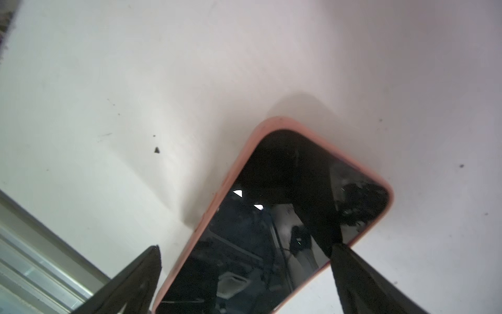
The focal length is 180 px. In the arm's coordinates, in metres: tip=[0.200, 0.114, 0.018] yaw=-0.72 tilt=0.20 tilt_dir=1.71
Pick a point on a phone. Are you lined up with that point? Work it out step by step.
Phone: at (298, 201)
Going straight down, the gripper lands at: (246, 252)
Error right in the image ≈ 0.024 m
Error up in the image ≈ 0.033 m
Image right, in the arm's axes = (cos(yaw), sin(yaw)) = (cos(-0.72), sin(-0.72)) = (0.752, -0.659)
Image up, in the arm's axes = (-sin(yaw), cos(yaw)) = (0.659, 0.752)
Move = error right * image right + error up * image up = 0.024 * (0.752, -0.659) + 0.033 * (0.659, 0.752) = (0.040, 0.009) m
Goal = tip + move = (0.200, 0.114) + (0.040, 0.009) = (0.240, 0.123) m
Length of the move = sqrt(0.040^2 + 0.009^2) = 0.041 m
Lined up (within 0.02 m)? 0.041 >= 0.02, so no
